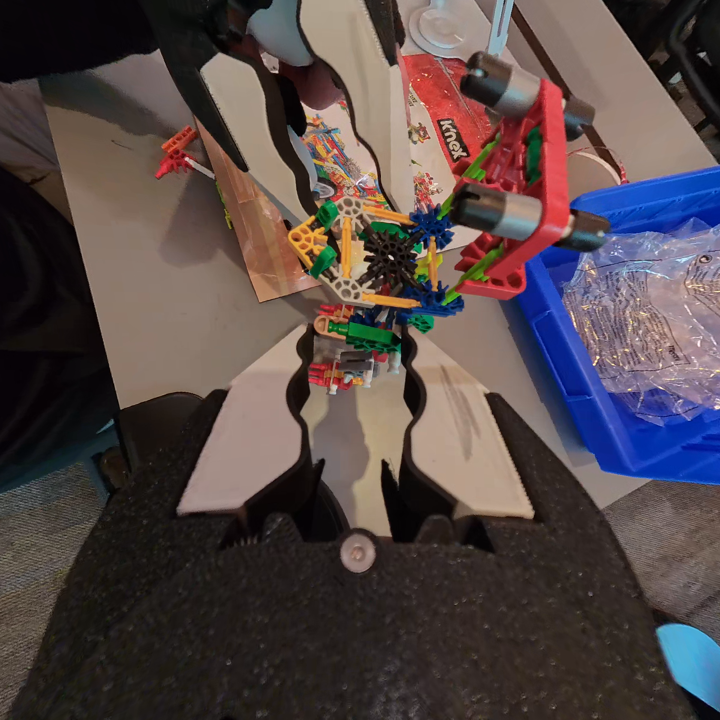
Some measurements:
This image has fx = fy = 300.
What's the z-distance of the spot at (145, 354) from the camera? 250 millimetres
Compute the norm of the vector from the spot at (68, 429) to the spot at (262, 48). 426 millimetres
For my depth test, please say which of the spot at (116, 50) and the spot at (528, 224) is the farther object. the spot at (116, 50)
